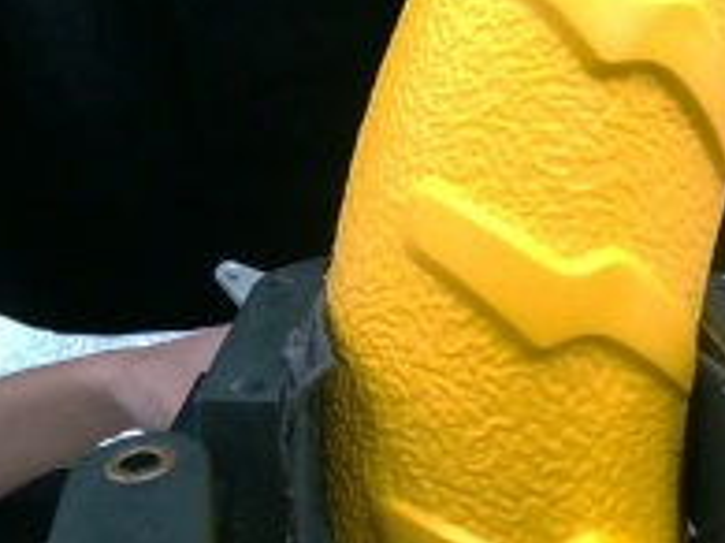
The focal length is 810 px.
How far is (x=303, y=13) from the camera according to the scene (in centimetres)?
116.9

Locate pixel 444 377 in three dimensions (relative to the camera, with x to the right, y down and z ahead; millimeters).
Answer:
(8, 10, 76)

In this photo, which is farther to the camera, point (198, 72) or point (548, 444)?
point (198, 72)

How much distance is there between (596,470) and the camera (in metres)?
0.075

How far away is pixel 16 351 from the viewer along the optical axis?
1.454m

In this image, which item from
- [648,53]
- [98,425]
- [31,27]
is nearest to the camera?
[648,53]

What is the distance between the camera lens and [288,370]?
0.078 metres

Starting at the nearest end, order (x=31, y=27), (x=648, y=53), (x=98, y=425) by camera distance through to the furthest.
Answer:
1. (x=648, y=53)
2. (x=98, y=425)
3. (x=31, y=27)

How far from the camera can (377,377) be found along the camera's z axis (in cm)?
8.0

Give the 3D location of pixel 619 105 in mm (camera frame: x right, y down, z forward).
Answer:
(23, -15, 72)

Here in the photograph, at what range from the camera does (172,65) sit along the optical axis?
120.2 centimetres

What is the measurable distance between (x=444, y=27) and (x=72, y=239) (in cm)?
137.1

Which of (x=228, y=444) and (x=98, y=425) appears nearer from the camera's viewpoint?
(x=228, y=444)

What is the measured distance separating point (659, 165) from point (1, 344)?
5.096 ft

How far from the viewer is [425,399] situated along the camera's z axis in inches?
3.05

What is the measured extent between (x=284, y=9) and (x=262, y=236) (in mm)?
371

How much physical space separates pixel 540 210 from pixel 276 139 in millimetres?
1220

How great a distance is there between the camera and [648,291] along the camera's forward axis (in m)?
0.074

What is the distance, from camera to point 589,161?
0.072 m

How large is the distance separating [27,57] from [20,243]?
0.322 meters

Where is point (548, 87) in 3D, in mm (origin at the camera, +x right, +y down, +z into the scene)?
(17, -17, 73)

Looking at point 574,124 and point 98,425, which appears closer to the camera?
point 574,124

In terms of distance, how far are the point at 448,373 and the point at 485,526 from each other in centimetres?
1.5
